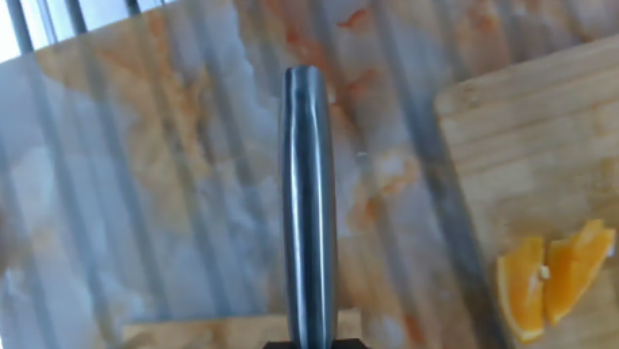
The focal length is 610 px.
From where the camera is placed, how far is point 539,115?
0.391 metres

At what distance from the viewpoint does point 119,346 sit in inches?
16.65

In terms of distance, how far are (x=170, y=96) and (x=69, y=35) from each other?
8.4 cm

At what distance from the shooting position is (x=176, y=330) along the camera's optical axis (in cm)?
41.6

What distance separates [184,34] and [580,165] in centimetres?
27.8

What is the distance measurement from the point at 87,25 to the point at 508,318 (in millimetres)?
345

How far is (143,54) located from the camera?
432 mm

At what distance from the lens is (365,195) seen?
41.5cm

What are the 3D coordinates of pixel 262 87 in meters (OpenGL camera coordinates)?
(-0.032, 0.060, -0.424)

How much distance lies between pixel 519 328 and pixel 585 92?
0.508 ft

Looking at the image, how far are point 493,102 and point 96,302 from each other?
301mm

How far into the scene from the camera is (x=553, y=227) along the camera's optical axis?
386 millimetres

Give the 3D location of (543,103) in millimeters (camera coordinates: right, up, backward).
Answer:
(150, 45, -391)

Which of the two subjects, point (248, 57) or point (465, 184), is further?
point (248, 57)

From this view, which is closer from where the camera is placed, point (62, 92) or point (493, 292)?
point (493, 292)

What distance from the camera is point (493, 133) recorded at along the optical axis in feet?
1.289

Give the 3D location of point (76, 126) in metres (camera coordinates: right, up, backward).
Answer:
(-0.163, 0.033, -0.433)

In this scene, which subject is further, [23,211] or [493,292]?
[23,211]

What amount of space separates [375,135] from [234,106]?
0.099m

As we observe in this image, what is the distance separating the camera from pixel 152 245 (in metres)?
0.425

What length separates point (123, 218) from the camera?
427 millimetres
